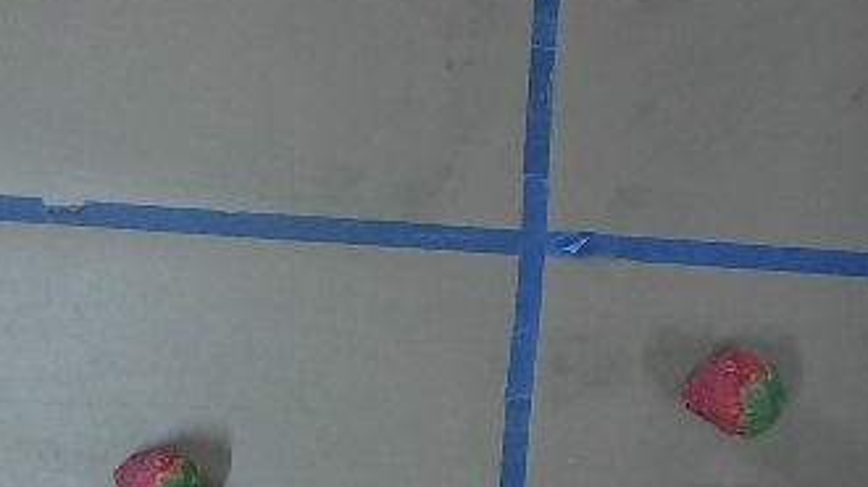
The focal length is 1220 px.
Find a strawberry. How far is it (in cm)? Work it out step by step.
Position in the image: (735, 393)
Opposite edges: (700, 368), (777, 417)
Span in the image = √((777 - 700)² + (417 - 368)²) = 91 px
Real span ≈ 3.5 cm
Distance = focal length · real span / span in the image = 1220 · 3.5 / 91 = 46.9 cm
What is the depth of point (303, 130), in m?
0.47
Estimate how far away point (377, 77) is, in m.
0.47
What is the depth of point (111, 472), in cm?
48.1
